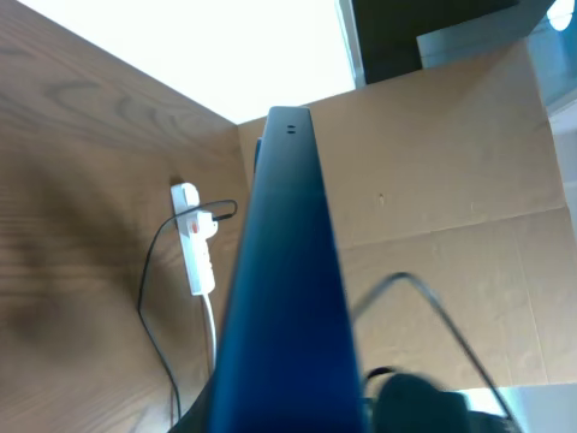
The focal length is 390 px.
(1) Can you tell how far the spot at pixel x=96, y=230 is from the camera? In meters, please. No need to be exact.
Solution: About 0.51 m.
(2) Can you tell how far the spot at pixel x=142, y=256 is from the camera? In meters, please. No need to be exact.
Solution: About 0.60 m.
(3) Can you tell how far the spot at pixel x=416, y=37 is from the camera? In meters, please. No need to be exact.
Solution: About 0.97 m.
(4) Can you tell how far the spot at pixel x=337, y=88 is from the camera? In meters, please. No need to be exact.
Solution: About 1.01 m.
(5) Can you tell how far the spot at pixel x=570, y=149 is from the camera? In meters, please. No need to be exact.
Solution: About 3.10 m.
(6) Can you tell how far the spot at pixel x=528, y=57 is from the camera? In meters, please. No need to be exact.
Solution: About 0.92 m.
